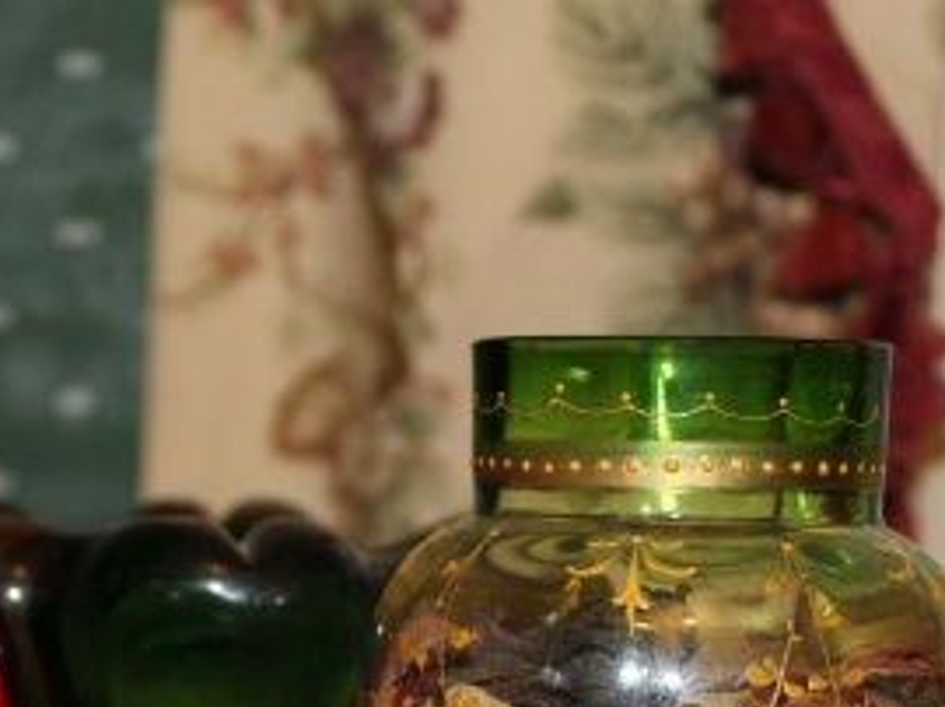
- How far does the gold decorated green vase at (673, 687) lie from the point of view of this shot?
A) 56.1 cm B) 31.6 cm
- A
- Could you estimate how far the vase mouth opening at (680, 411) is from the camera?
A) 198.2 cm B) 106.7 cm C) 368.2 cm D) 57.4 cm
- D
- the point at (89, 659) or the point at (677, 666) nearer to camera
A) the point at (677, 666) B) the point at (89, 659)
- A
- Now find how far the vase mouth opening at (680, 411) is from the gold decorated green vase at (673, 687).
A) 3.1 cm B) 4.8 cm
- B
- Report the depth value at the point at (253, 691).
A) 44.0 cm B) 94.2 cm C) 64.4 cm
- C
